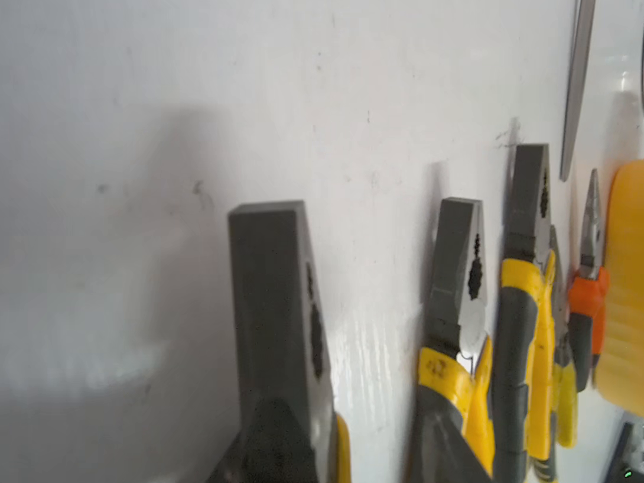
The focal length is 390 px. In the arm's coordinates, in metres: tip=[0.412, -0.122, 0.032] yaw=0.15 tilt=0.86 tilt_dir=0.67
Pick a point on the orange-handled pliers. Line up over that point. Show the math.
Orange-handled pliers: pixel (589, 305)
Where the gripper would land: (288, 399)
Offset right in the picture ~ 0.265 m
Offset up in the picture ~ -0.036 m (as if seen from straight overhead; perspective puts the point's pixel above the landing spot)
Picture right, in the arm's axes = (cos(yaw), sin(yaw)) = (cos(0.15), sin(0.15)) = (0.989, 0.149)
Picture up, in the arm's axes = (-sin(yaw), cos(yaw)) = (-0.149, 0.989)
Move = offset right * picture right + offset up * picture up = 0.265 * (0.989, 0.149) + (-0.036) * (-0.149, 0.989) = (0.267, 0.004) m
Goal = tip + move = (0.412, -0.122) + (0.267, 0.004) = (0.679, -0.118) m
Length of the move = sqrt(0.267**2 + 0.004**2) = 0.267 m
Lined up already (within 0.02 m)? 0.267 >= 0.02, so no
